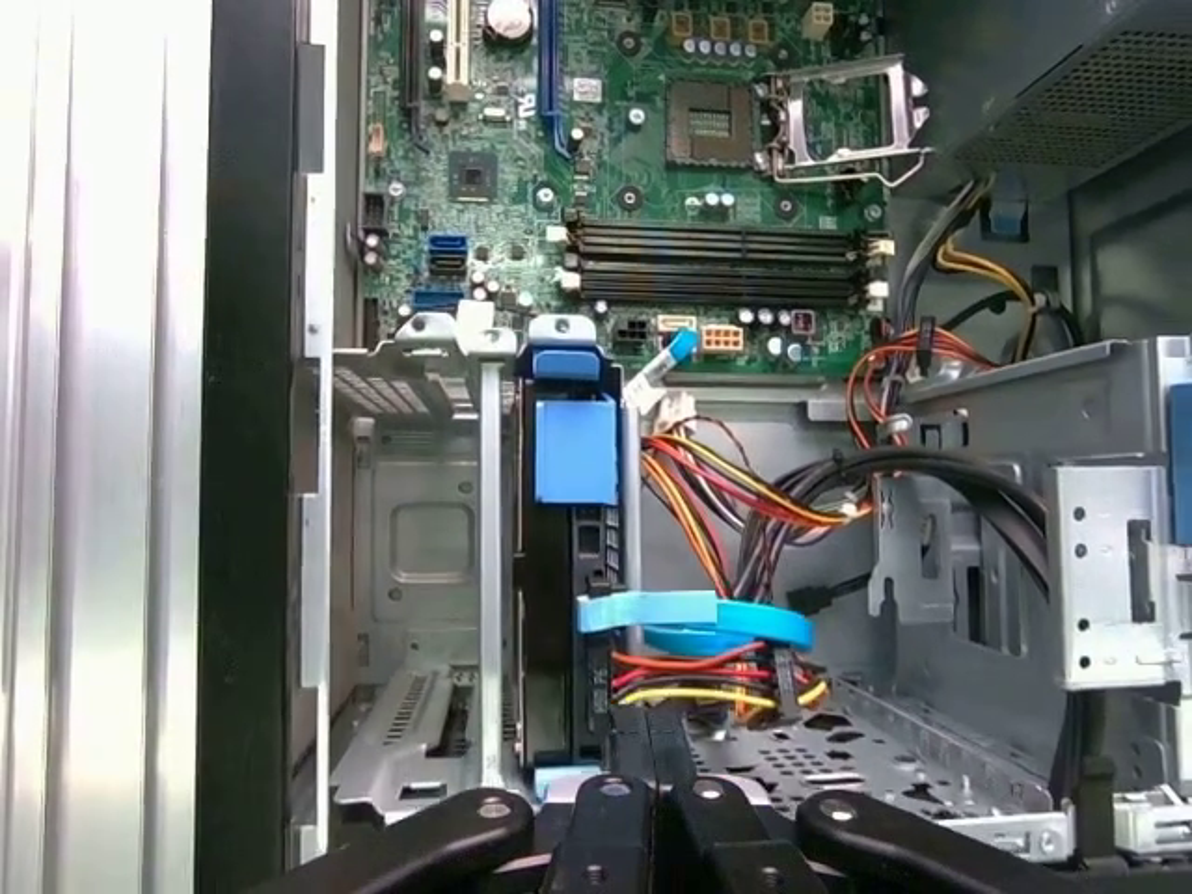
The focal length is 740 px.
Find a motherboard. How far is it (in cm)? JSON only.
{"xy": [568, 153], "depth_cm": 33.9}
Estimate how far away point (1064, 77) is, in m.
0.267
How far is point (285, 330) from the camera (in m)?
0.169
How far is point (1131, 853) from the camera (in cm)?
19.4
